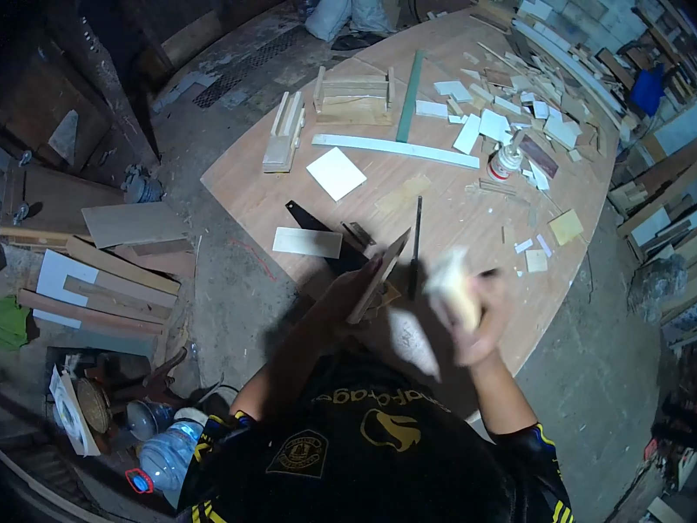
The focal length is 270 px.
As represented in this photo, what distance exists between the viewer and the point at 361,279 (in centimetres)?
36.9

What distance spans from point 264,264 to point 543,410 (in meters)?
2.19

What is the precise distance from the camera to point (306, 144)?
2.643 feet

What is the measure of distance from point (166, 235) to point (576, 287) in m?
2.94

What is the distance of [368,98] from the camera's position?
2.734ft

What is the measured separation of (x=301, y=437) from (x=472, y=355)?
205mm

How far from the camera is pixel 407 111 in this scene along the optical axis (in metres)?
0.81

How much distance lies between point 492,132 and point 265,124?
2.688ft

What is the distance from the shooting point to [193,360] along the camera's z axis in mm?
1429

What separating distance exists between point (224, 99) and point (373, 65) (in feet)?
5.23

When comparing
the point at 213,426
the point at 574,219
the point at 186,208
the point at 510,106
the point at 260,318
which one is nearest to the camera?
the point at 213,426

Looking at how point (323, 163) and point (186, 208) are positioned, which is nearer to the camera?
point (323, 163)

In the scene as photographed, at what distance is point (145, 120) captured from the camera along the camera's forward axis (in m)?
1.77

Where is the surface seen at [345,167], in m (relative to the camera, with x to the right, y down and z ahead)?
(-0.012, -0.283, 0.773)

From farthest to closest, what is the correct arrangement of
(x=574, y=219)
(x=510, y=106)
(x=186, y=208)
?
(x=186, y=208) → (x=510, y=106) → (x=574, y=219)

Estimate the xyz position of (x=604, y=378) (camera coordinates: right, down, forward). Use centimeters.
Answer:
(221.0, 100.1, 132.9)

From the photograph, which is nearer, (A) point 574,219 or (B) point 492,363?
(B) point 492,363

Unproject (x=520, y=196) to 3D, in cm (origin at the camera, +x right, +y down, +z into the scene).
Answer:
(56.8, -22.3, 74.4)

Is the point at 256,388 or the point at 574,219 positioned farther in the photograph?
the point at 574,219

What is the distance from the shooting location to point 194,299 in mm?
1510

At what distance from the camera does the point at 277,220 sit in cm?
77.8

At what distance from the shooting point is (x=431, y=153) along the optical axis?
0.78 metres

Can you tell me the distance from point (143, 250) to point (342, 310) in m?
1.59
